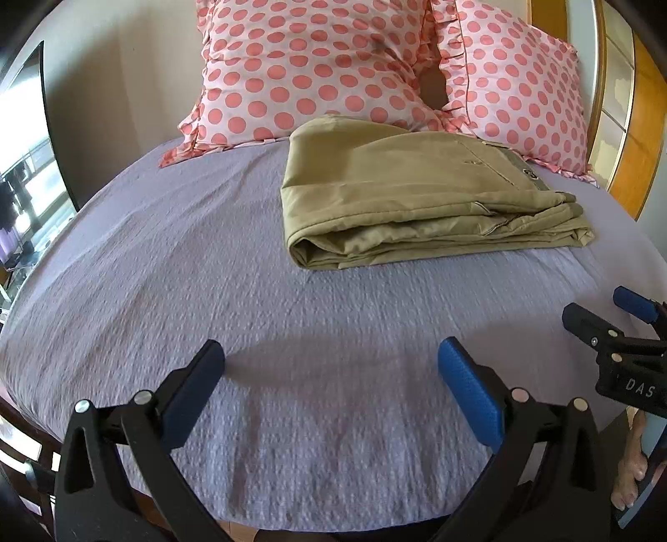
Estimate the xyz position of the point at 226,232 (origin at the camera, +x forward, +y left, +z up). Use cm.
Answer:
(18.4, 8.3, 3.3)

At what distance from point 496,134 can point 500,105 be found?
0.06 meters

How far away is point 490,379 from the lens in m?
0.07

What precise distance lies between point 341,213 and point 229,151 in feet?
0.90

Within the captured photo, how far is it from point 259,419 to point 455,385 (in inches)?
3.31

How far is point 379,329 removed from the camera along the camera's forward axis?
5.01 inches

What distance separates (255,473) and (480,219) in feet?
0.62

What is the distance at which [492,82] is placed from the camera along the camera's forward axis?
11.80 inches

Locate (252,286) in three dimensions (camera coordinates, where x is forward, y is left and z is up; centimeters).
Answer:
(14.7, 4.8, -0.7)

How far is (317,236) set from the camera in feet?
0.46

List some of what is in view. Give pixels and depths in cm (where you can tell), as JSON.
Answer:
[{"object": "lilac bed sheet", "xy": [208, 292], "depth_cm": 14.3}, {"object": "dark screen", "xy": [29, 137]}, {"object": "khaki pants", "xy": [417, 196], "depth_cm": 15.4}]

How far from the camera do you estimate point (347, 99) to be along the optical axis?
0.32 m

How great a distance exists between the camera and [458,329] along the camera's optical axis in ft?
0.41

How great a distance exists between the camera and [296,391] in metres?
0.10

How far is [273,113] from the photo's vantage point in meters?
0.31

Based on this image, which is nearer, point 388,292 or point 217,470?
point 217,470

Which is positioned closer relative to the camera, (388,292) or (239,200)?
(388,292)

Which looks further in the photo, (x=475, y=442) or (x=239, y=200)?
(x=239, y=200)
